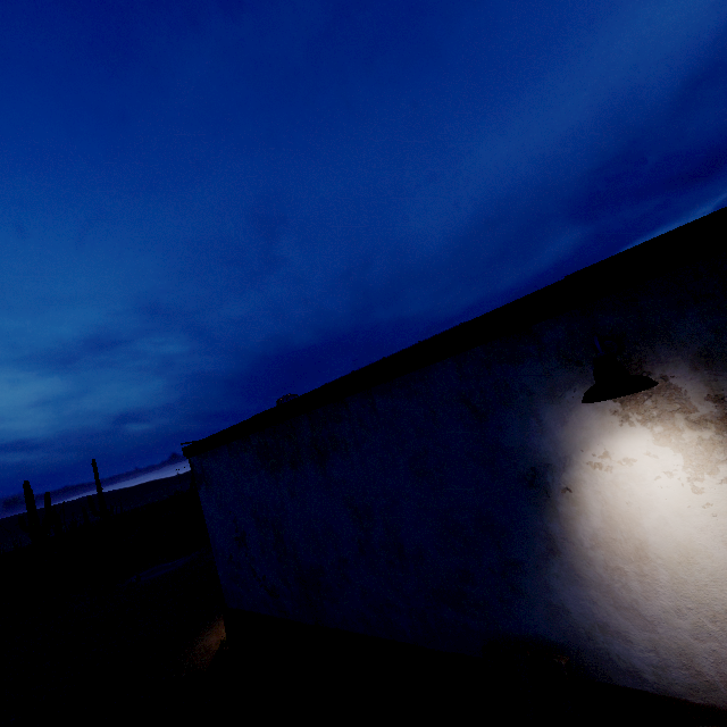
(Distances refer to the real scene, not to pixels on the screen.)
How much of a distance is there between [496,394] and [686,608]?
6.92 ft

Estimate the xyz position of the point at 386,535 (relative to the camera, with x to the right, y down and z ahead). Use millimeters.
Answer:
(296, 2190, 4625)

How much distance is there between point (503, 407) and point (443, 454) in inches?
35.0

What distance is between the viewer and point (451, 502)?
3994 millimetres

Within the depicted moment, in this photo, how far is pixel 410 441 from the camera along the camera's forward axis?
4.26 m

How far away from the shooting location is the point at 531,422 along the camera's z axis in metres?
3.38

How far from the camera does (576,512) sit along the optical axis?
126 inches

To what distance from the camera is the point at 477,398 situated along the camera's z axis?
369 cm

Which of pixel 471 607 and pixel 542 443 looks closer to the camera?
pixel 542 443

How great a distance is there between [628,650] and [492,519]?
1391mm

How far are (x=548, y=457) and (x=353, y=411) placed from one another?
2.34 m

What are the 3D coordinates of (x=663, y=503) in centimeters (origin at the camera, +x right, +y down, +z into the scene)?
(233, 109, 282)

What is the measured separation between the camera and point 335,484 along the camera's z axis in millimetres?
5137

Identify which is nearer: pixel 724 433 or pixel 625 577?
pixel 724 433

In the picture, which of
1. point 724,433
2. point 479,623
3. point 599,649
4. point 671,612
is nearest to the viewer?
point 724,433

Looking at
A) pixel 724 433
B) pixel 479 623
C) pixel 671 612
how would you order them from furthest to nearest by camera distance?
pixel 479 623, pixel 671 612, pixel 724 433

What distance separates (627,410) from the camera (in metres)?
2.91

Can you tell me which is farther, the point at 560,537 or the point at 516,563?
the point at 516,563

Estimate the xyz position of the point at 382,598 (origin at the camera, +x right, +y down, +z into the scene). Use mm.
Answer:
(246, 3080, 4773)

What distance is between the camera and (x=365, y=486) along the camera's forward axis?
478 centimetres

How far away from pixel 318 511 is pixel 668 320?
15.5ft

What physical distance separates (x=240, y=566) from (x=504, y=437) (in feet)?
19.9

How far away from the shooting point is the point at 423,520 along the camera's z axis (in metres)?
4.25
